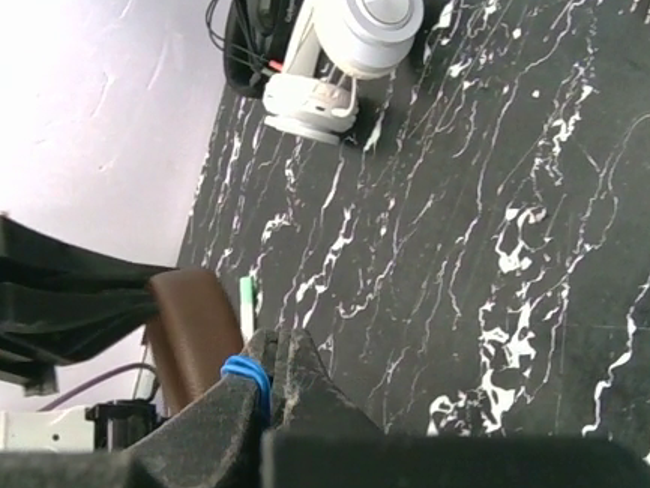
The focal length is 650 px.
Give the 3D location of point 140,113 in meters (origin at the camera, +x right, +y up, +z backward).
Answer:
(-0.244, 0.172, -0.859)

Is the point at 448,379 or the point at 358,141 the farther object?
the point at 358,141

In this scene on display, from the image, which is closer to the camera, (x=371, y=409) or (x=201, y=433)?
(x=201, y=433)

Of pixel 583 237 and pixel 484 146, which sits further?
pixel 484 146

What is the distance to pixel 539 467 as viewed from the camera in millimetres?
33

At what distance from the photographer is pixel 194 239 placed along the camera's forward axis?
2.903 ft

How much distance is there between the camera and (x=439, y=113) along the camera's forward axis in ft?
1.569

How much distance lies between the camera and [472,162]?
439mm

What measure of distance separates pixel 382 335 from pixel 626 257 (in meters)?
0.208

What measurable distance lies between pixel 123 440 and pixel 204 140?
1.417 feet

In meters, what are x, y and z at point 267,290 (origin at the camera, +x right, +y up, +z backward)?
(-0.059, -0.048, -0.673)

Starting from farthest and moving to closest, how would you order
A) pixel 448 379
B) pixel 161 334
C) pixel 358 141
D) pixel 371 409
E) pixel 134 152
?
pixel 134 152 → pixel 358 141 → pixel 371 409 → pixel 448 379 → pixel 161 334

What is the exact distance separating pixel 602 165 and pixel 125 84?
2.148 feet

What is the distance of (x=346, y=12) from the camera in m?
0.467

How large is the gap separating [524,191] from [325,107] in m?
0.194

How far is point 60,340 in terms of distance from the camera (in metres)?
0.339

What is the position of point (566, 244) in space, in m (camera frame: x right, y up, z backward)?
(0.135, 0.000, -0.365)

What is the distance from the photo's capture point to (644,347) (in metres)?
0.317

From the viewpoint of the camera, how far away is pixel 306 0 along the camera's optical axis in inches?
24.58

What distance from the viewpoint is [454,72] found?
47.0cm

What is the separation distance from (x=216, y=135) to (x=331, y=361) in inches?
16.56

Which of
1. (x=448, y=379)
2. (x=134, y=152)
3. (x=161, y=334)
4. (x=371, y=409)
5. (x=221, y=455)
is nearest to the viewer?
(x=221, y=455)

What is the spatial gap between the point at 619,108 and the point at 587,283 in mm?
94
